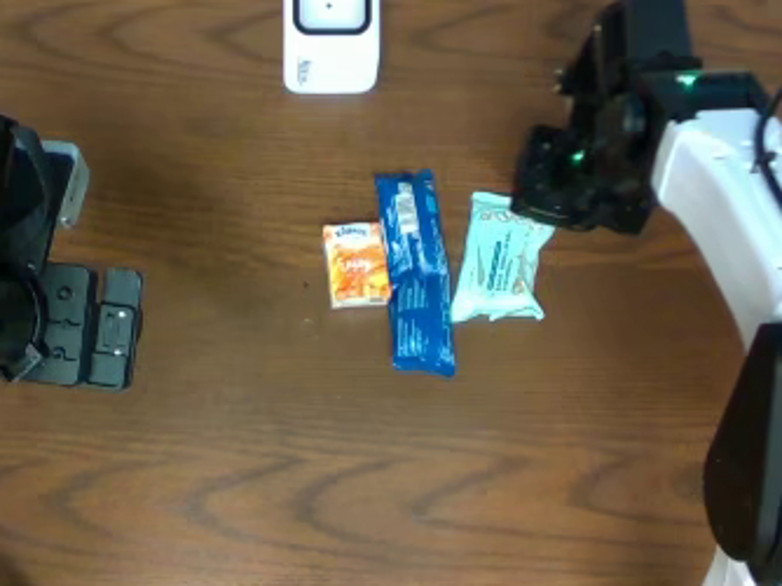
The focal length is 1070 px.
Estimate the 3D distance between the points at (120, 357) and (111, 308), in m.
0.027
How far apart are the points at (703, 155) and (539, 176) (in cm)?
21.7
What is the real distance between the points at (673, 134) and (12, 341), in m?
0.390
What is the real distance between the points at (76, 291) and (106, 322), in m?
0.028
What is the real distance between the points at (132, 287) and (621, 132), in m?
0.317
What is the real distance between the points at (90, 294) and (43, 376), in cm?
5.1
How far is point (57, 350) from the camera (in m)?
0.564
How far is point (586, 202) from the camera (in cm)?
79.3
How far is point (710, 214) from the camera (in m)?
0.590
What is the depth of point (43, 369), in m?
0.566
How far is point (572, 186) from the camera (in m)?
0.792
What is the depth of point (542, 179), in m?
0.812
